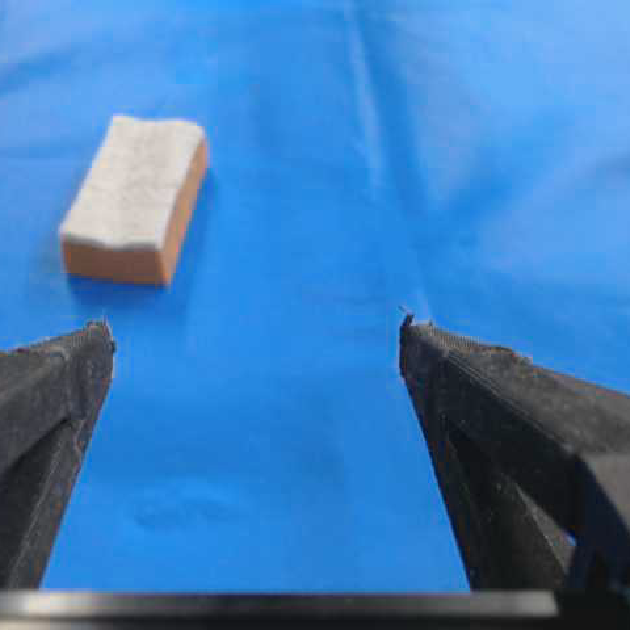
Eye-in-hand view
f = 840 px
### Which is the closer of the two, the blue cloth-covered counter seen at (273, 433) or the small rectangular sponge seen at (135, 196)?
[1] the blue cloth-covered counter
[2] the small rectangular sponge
1

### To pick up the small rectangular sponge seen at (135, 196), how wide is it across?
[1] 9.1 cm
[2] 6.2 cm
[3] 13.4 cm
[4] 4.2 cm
2

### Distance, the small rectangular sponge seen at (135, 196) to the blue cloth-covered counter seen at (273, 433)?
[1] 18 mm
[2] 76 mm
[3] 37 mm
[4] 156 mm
4

